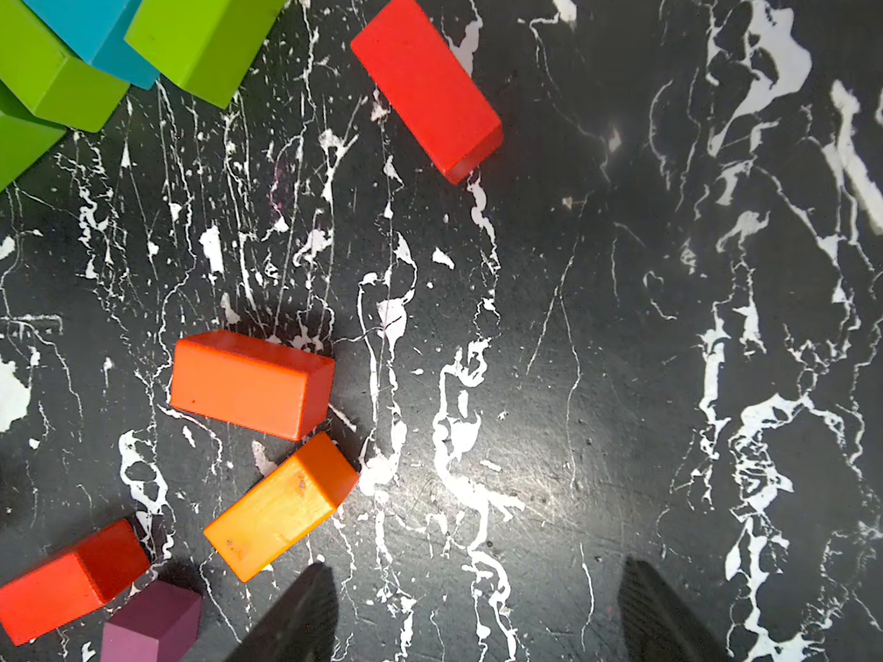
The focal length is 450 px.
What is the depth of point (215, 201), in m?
0.214
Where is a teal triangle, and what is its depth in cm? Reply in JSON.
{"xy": [89, 13], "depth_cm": 17.9}
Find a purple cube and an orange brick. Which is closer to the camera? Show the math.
Purple cube: at (151, 630), depth ≈ 22.0 cm
Orange brick: at (291, 503), depth ≈ 19.8 cm
Compare the depths: 19.8 < 22.0
Closer to the camera: orange brick
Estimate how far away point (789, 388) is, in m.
0.199
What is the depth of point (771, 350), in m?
0.198
